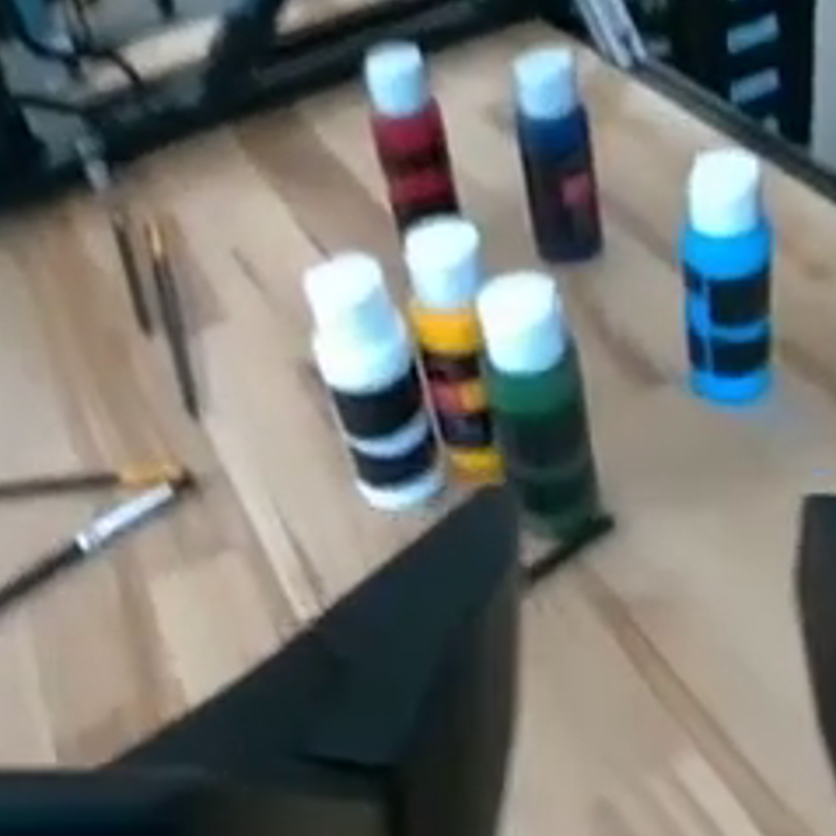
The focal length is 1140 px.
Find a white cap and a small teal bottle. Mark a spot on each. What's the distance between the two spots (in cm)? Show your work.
White cap: pixel (515, 306), depth ≈ 36.2 cm
Small teal bottle: pixel (725, 229), depth ≈ 41.2 cm
Offset across the image ≈ 8.0 cm
Depth offset = 41.2 - 36.2 = 5.0 cm
Total distance = √(offset across the image² + depth offset²) = √(8.0² + 5.0²) = 9.4 cm
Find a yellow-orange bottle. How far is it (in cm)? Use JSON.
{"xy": [438, 239], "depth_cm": 39.7}
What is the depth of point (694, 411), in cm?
46.1
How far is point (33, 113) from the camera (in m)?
0.683
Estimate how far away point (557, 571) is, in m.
0.404
